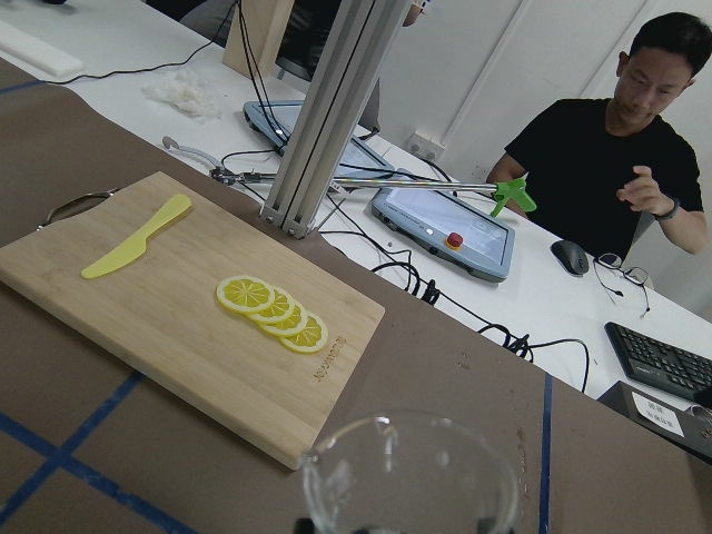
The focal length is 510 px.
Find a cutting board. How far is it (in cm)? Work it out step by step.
Position in the image: (151, 312)
Edges: (68, 218), (340, 390)
Size in pixels = √((340 − 68)² + (390 − 218)²) = 322 px
Physical size ≈ 32.3 cm
Distance from the camera = focal length × physical size / size in pixels = 510 × 32.3 / 322 = 51.2 cm
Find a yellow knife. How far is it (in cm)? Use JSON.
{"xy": [131, 249], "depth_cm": 51.9}
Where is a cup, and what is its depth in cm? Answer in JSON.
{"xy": [402, 472], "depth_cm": 24.6}
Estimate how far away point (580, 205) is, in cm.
151.2
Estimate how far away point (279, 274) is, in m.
0.585
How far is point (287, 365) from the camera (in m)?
0.494
